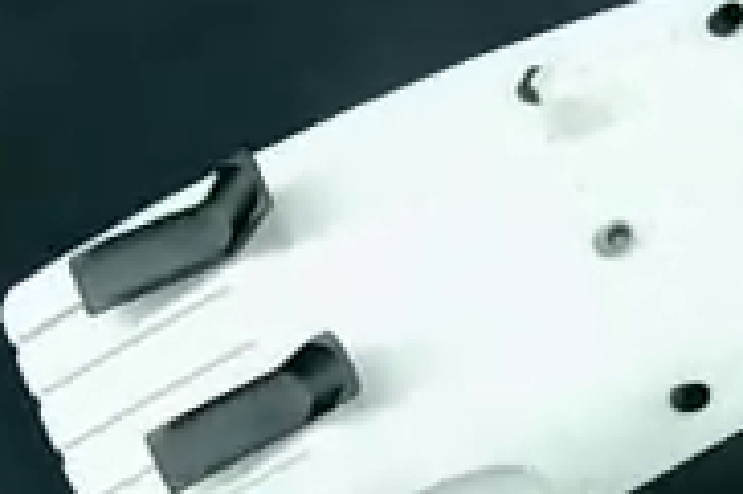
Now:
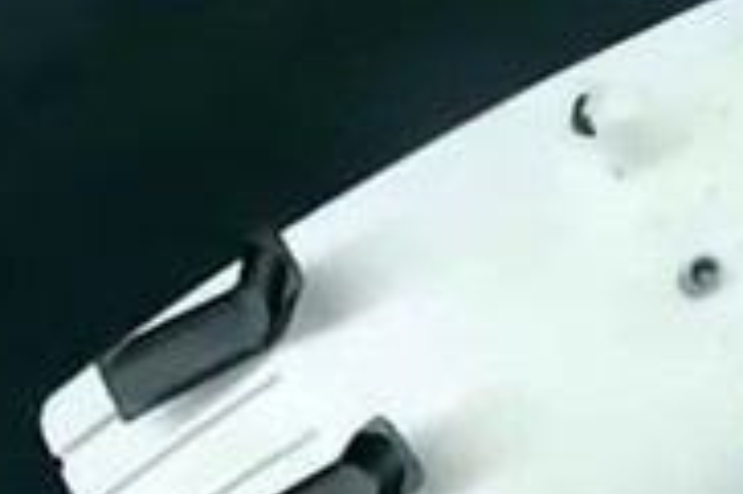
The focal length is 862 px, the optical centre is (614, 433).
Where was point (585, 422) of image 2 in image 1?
[500, 356]
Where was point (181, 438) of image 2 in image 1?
[136, 336]
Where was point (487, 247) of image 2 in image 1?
[430, 192]
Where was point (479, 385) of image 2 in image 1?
[410, 313]
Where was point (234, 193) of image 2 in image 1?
[202, 118]
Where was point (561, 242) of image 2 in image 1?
[496, 196]
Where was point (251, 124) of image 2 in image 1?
[228, 55]
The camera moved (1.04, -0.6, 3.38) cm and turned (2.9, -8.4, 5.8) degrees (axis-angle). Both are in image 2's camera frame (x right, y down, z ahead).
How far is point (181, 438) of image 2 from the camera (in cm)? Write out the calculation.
Match in image 1: (136, 336)
Lens distortion: too large to triangulate
Estimated depth ~ 23.7 cm
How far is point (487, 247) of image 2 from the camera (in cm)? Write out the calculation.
Match in image 1: (430, 192)
Lens distortion: too large to triangulate
Estimated depth ~ 25.1 cm
